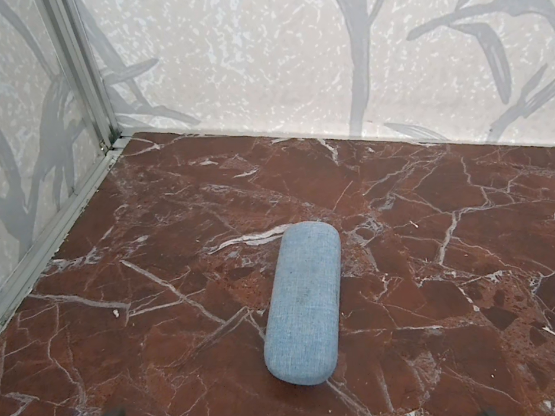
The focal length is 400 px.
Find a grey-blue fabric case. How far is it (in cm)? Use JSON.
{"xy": [301, 341], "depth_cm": 31.9}
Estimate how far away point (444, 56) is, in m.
0.532
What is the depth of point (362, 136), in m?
0.615
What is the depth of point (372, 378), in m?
0.334
